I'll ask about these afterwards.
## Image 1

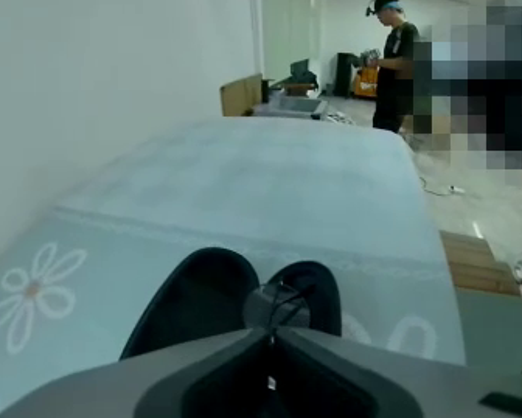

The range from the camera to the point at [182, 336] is 15.0 cm.
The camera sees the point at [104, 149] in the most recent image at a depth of 65.4 cm.
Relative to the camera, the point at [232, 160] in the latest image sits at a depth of 40.4 cm.
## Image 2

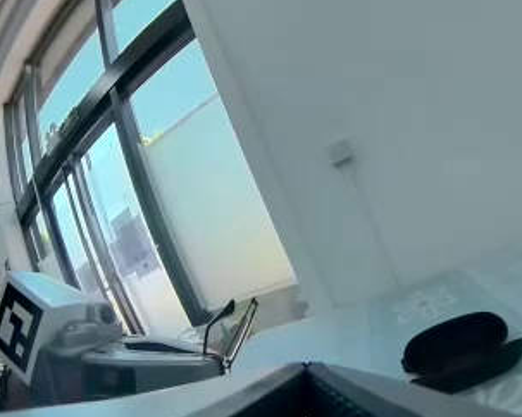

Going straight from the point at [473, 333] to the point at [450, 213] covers 63.3 cm.
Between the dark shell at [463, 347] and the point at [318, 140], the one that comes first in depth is the dark shell at [463, 347].
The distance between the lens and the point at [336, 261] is 98.5 cm.
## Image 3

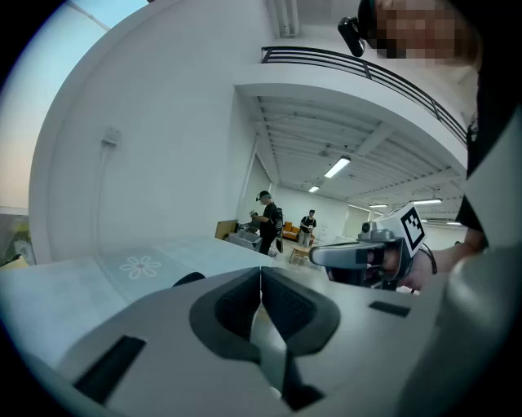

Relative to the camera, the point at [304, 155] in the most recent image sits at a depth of 283.8 cm.
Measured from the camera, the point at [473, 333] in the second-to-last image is 28.6 cm away.
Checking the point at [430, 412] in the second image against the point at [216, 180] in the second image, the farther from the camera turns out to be the point at [216, 180] in the second image.
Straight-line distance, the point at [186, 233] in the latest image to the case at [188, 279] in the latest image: 85.5 cm.
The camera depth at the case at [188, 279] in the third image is 32.6 cm.
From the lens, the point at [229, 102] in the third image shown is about 112.7 cm away.
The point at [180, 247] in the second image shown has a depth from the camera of 175.8 cm.
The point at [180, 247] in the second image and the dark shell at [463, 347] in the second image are 170.4 cm apart.
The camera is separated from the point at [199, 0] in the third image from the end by 88.0 cm.
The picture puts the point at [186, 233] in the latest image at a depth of 104.0 cm.
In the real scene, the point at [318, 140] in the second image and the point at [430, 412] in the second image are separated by 101.3 cm, point to point.
